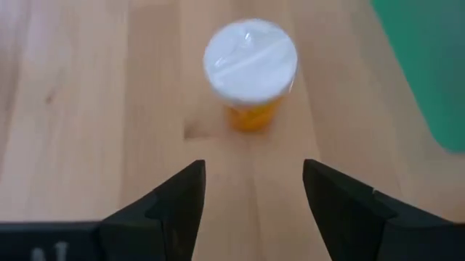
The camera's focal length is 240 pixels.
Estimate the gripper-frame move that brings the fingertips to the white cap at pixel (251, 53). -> 0.001 metres to the left, 0.051 metres up, 0.021 metres forward.
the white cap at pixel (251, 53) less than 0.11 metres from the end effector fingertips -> Yes.
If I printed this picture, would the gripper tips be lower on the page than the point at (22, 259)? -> No.
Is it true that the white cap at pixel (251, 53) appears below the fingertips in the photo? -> No.
